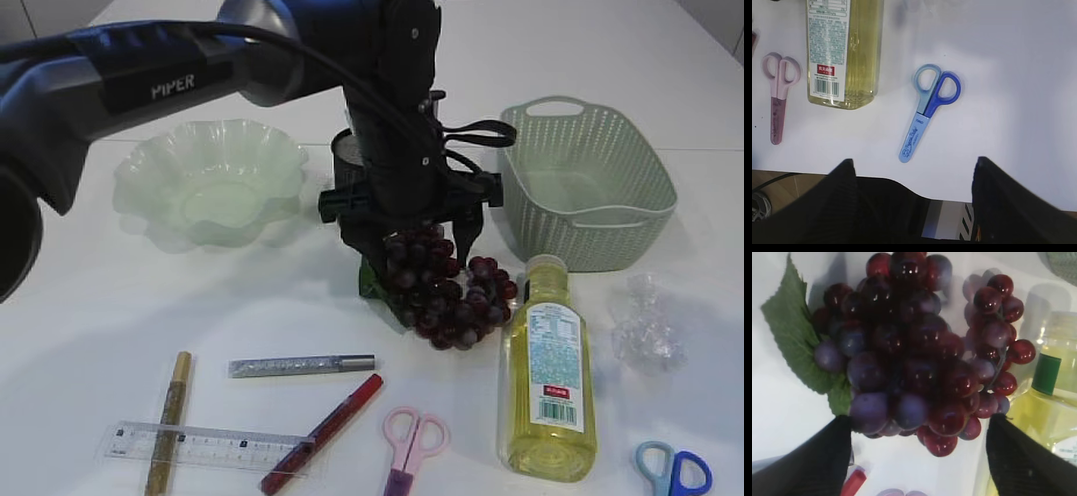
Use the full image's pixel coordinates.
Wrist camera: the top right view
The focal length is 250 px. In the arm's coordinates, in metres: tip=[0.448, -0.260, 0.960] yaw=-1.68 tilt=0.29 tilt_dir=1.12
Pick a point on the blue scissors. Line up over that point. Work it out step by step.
Blue scissors: at (927, 108)
Where the gripper would land: (951, 87)
Offset right in the picture: about -0.024 m
Offset up in the picture: about -0.024 m
Picture right, in the arm's axes = (cos(yaw), sin(yaw)) = (cos(-1.68), sin(-1.68)) = (-0.109, -0.994)
Picture up, in the arm's axes = (-sin(yaw), cos(yaw)) = (0.994, -0.109)
Move = offset right * picture right + offset up * picture up = -0.024 * (-0.109, -0.994) + (-0.024) * (0.994, -0.109) = (-0.021, 0.026) m
Target = tip + move = (0.448, -0.260) + (-0.021, 0.026) = (0.427, -0.234) m
Length of the move = sqrt((-0.021)^2 + 0.026^2) = 0.033 m
Lined up before moving (within 0.02 m)? 0.033 >= 0.02, so no
